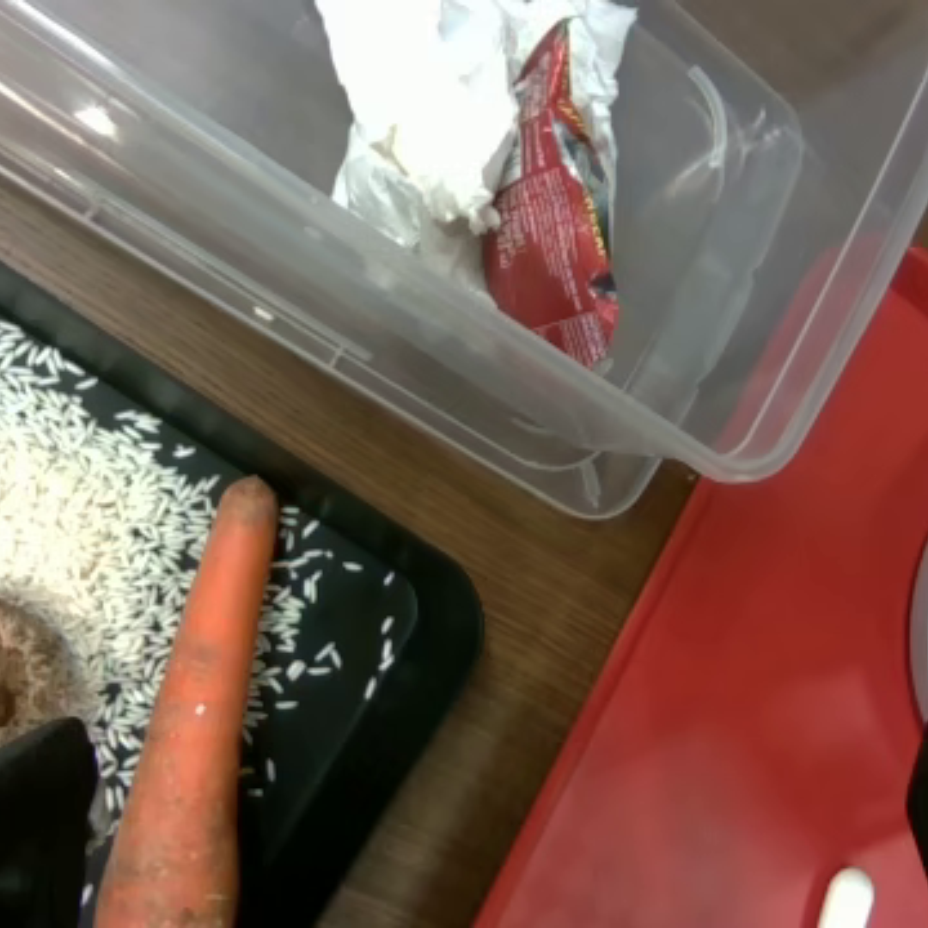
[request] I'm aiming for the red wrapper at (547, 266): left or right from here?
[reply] right
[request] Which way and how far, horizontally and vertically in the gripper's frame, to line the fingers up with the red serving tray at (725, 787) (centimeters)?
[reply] right: 8.3 cm, down: 18.2 cm
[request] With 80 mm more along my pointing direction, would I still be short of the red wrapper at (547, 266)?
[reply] yes
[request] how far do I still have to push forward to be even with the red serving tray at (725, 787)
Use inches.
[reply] 6.5 in
